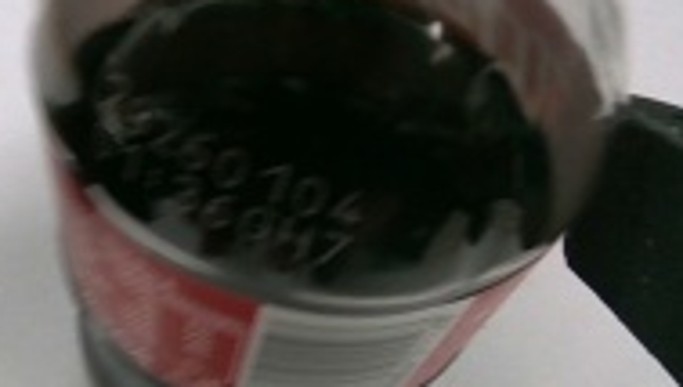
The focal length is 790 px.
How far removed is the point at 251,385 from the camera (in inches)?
3.52

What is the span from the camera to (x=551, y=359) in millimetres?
183

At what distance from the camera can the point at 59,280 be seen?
0.168m

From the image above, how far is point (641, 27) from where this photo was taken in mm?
246

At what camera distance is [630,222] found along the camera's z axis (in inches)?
4.01

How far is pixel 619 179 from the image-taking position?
4.02 inches

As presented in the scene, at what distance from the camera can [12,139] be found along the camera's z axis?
0.183 meters
